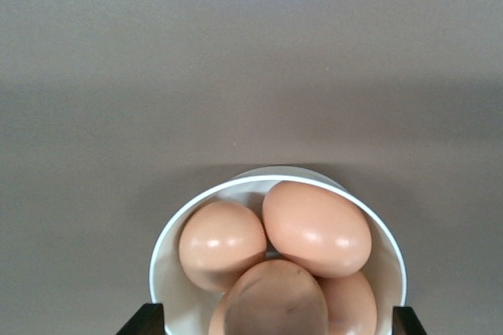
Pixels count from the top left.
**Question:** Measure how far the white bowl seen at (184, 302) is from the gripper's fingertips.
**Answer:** About 0.062 meters.

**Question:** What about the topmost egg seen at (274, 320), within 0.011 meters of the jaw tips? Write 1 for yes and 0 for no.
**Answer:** 0

